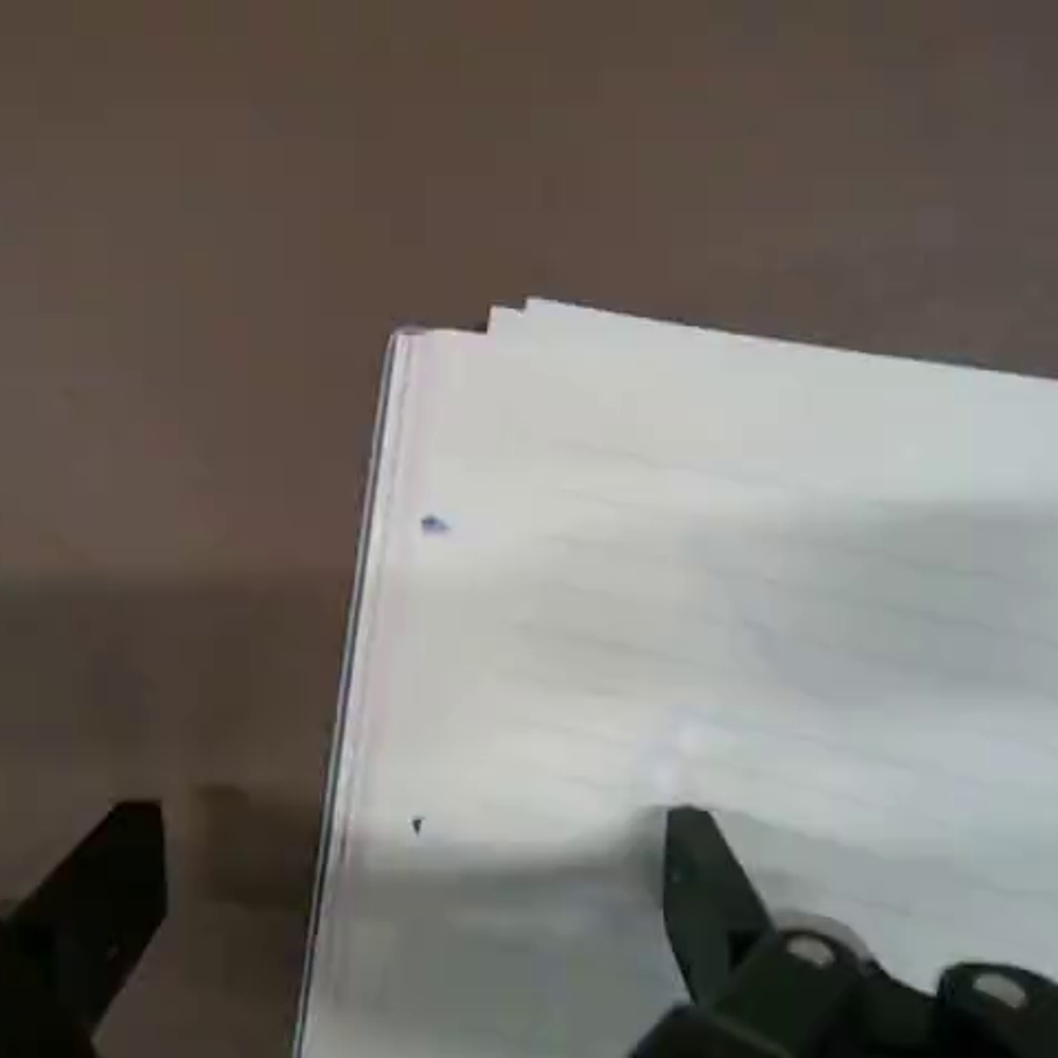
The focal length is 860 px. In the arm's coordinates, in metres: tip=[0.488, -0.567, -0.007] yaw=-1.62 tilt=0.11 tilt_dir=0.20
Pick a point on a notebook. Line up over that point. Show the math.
Notebook: at (750, 642)
Going straight down, the gripper lands at: (419, 818)
Error right in the picture ≈ 0.056 m
Error up in the picture ≈ 0.034 m
Picture right, in the arm's axes = (cos(yaw), sin(yaw)) = (cos(-1.62), sin(-1.62)) = (-0.049, -0.999)
Picture up, in the arm's axes = (-sin(yaw), cos(yaw)) = (0.999, -0.049)
Move = error right · picture right + error up · picture up = 0.056 · (-0.049, -0.999) + 0.034 · (0.999, -0.049) = (0.031, -0.058) m
Target = tip + move = (0.488, -0.567) + (0.031, -0.058) = (0.519, -0.625) m
Length of the move = √(0.031² + (-0.058)²) = 0.066 m
Already lined up (within 0.02 m)? 0.066 ≥ 0.02, so no
